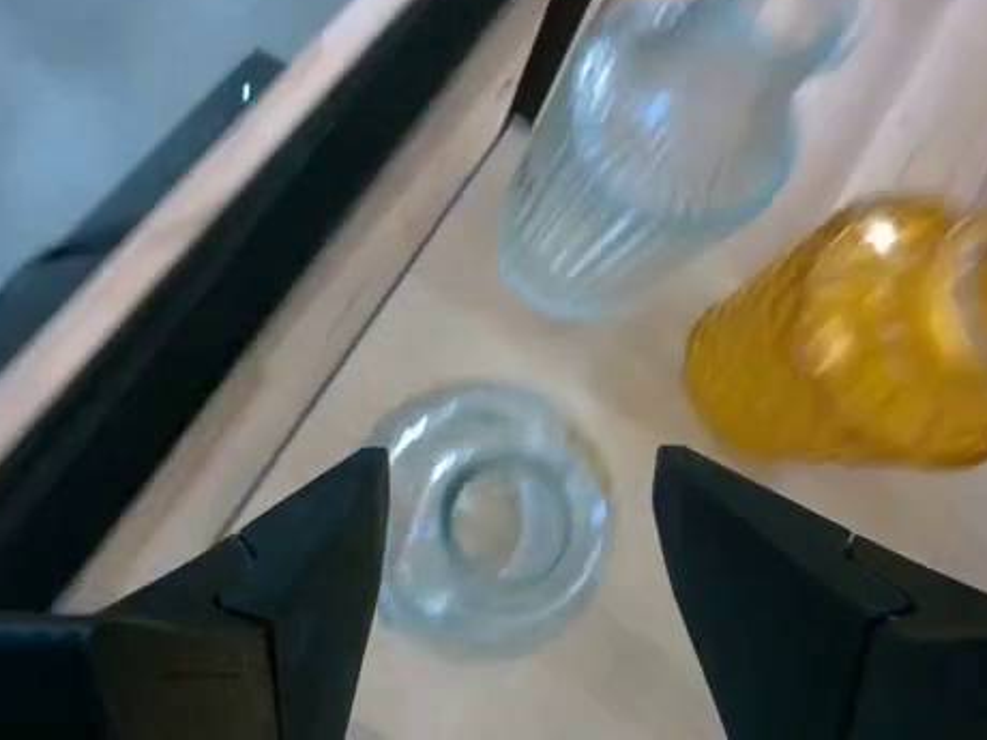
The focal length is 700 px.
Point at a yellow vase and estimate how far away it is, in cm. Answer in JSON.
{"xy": [889, 352], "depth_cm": 15.9}
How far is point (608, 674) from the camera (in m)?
0.22
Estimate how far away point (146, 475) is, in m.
0.25
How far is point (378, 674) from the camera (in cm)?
20.7
